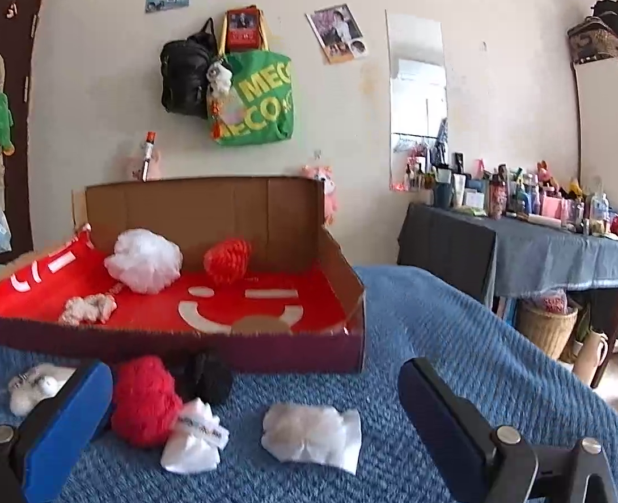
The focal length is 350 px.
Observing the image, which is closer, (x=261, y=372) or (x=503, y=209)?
(x=261, y=372)

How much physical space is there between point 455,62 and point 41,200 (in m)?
2.144

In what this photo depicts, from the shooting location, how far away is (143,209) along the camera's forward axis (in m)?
0.457

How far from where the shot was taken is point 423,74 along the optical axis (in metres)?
1.419

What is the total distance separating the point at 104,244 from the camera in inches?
18.15

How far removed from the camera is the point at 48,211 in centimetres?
133.3

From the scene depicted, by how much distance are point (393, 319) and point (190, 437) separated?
262 mm

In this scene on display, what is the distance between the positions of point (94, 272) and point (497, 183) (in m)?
1.371

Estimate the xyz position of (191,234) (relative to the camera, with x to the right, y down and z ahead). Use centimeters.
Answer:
(-16.5, -2.4, 47.3)

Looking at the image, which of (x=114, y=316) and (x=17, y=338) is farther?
(x=114, y=316)

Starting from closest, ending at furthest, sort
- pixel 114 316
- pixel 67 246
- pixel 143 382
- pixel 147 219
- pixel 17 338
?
pixel 143 382, pixel 17 338, pixel 114 316, pixel 67 246, pixel 147 219

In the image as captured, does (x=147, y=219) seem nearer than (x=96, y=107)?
Yes

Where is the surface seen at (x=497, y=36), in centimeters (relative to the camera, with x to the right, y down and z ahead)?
(106.4, -113.6, 140.4)

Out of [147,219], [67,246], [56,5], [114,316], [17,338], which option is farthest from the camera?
[56,5]

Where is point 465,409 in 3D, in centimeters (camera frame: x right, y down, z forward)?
(4.2, 4.0, 7.8)

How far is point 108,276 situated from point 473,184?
4.856 ft

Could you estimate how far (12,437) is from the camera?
4.9 cm

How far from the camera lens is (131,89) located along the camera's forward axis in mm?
1267

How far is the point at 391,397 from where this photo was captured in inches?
9.19

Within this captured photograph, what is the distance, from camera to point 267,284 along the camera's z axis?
458mm

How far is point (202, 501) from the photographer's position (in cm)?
13.4

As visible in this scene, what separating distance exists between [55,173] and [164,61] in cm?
77.8

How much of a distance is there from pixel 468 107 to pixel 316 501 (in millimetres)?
1756
